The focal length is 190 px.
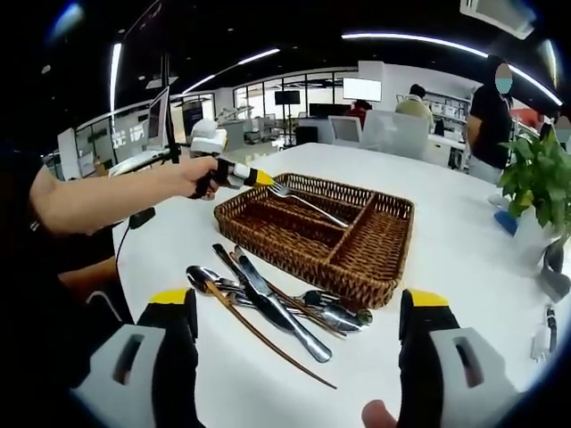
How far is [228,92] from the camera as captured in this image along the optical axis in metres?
5.40

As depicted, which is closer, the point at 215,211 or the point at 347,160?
the point at 215,211

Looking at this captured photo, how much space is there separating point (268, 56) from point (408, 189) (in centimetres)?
522.2

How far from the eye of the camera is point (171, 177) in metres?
0.27

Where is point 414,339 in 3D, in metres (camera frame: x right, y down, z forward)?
(0.052, 0.058, 0.055)

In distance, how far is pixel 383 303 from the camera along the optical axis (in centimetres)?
20.8

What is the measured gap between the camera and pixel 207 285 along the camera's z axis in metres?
0.24

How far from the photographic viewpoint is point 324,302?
0.22 metres

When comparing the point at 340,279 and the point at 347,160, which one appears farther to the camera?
the point at 347,160

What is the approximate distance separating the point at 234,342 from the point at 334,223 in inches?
11.24

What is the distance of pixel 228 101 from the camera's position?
5.53 meters

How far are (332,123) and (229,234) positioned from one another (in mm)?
2083

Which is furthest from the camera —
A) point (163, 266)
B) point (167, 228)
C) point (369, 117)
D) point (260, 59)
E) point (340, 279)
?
point (260, 59)

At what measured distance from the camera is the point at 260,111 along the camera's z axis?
5488 mm

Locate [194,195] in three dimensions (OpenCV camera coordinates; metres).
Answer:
(-0.188, -0.024, 0.318)

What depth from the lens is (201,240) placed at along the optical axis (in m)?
0.35

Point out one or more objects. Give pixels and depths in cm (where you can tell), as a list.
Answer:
- basket [393,250]: 30.1 cm
- bench [464,267]
- fork [308,205]: 42.7 cm
- counter [464,242]

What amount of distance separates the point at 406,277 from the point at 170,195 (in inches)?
16.49
